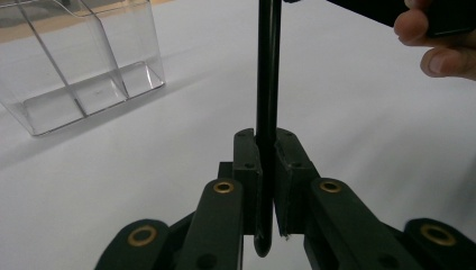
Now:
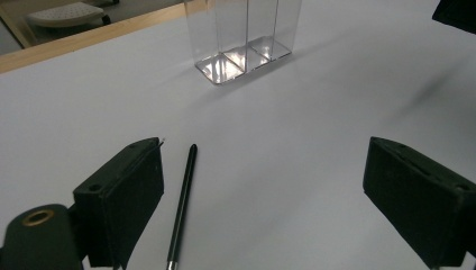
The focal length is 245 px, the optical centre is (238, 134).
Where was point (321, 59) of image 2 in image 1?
[202, 93]
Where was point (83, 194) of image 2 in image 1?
on the gripper
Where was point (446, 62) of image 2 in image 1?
[357, 98]
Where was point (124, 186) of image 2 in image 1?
on the gripper
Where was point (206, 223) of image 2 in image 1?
out of view
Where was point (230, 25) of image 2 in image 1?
[11, 57]
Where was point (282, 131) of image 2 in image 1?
[94, 215]
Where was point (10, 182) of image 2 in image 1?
out of view
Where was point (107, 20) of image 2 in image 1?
hidden
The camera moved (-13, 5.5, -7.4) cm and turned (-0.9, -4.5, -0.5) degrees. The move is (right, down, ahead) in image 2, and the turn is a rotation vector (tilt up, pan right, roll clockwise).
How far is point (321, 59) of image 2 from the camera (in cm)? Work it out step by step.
In image 1: (202, 93)
Lens distortion: small
Corrected for the turn = (202, 93) rotated by (0.9, 4.5, 0.5) degrees = (222, 89)
Shift in x = 222 − 321 = -99 px
Pixels from centre = 222 − 238 = -16 px
Depth = (focal length × move right − pixels from centre × move ahead) ÷ shift = (245 × (-13) − (-16) × (-7.4)) ÷ (-99) = (-3185 − 118.4) ÷ (-99) = -3303.4 ÷ (-99) = 33.4 cm
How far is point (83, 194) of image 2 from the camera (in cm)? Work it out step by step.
In image 1: it moves with the camera, so can't triangulate
Depth ≈ 6.1 cm
